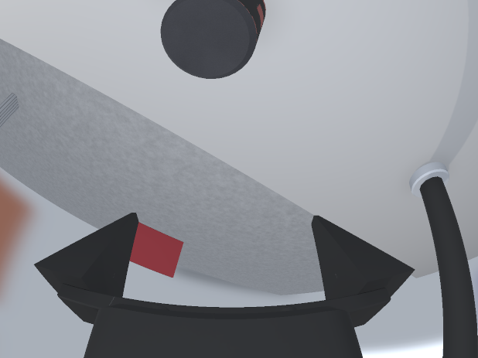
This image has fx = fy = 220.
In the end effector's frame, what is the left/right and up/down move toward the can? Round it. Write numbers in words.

One centimetre to the left and nine centimetres up.

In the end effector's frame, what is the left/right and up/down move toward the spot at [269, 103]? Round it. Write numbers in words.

Six centimetres to the right and one centimetre up.

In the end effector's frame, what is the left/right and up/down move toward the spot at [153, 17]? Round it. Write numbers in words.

Nine centimetres to the left and thirteen centimetres up.

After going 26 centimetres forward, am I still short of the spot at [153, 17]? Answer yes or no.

No.

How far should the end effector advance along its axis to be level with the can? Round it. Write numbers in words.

Seven centimetres.

